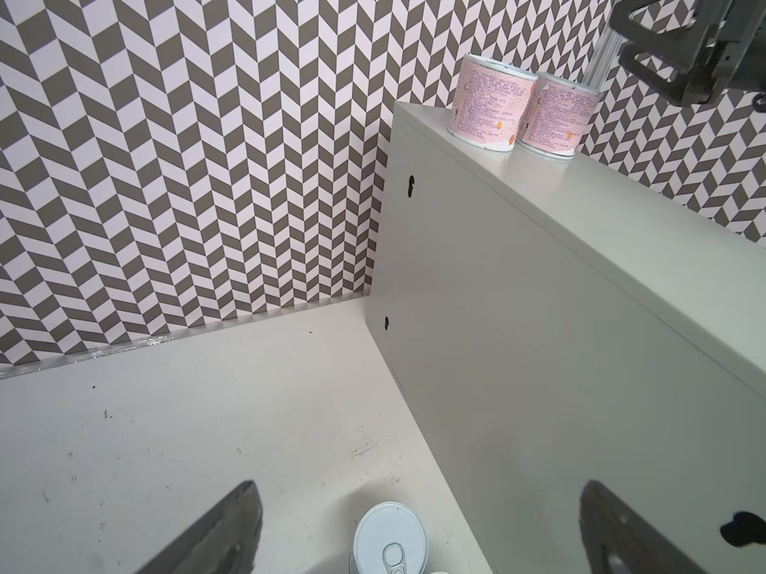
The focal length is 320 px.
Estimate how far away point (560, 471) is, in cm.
26.2
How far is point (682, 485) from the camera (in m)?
0.186
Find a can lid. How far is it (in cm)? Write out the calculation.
Location: (390, 539)
Opposite edges: (354, 537), (427, 537)
Size in the image = 427 − 354 = 73 px
Real size ≈ 7.3 cm
Depth = focal length × real size / size in the image = 320 × 7.3 / 73 = 32.0 cm
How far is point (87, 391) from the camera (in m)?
0.425
